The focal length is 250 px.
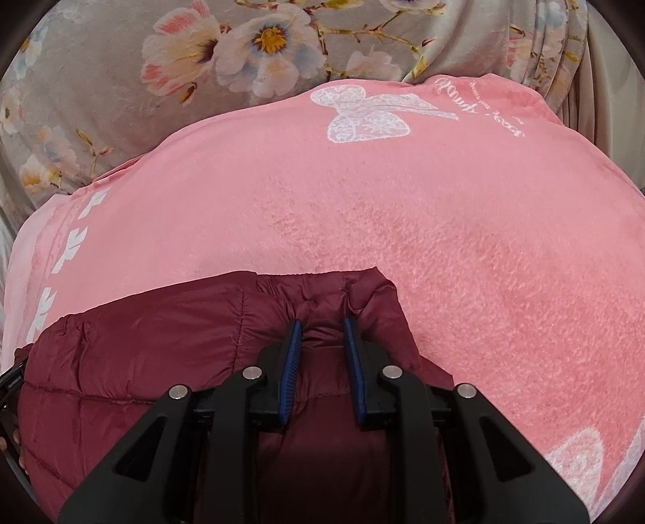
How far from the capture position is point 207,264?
182 millimetres

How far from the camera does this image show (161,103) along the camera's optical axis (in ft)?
1.146

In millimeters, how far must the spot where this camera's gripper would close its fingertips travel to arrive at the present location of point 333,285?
25

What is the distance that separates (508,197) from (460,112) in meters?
0.249

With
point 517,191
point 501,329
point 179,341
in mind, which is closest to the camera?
point 501,329

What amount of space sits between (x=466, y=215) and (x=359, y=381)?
0.150 metres

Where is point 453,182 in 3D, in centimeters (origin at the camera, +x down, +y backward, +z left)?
(-7.1, -19.1, -11.7)

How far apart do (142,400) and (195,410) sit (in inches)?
3.70

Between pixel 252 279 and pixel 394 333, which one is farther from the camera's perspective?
pixel 252 279

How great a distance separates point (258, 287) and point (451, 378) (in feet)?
0.399

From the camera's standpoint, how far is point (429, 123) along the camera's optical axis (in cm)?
27.5

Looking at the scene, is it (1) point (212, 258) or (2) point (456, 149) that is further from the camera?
(2) point (456, 149)

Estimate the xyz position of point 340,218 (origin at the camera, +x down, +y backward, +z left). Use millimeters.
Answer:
(-33, -185, -14)

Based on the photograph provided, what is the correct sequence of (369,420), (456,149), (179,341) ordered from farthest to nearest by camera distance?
(456,149), (179,341), (369,420)

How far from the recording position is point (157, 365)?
0.122 metres

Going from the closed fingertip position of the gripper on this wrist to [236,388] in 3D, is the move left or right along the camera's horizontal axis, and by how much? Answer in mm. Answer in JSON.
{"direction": "left", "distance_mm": 29}

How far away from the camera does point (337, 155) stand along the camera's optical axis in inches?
9.81

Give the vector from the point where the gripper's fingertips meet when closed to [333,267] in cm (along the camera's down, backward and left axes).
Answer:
(-3.3, -2.7, -0.6)

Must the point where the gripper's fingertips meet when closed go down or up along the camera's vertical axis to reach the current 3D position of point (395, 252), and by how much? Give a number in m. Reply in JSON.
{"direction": "up", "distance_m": 0.042}

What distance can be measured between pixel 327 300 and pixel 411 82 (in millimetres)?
547

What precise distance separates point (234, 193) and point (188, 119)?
0.354 meters

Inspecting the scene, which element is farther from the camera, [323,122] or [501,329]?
[323,122]

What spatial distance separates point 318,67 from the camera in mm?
398

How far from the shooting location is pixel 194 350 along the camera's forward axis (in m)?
0.128

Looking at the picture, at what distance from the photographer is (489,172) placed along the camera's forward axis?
0.194 metres

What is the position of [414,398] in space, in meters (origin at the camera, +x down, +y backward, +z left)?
(0.042, -0.064, -0.028)

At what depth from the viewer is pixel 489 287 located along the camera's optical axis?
0.123 metres
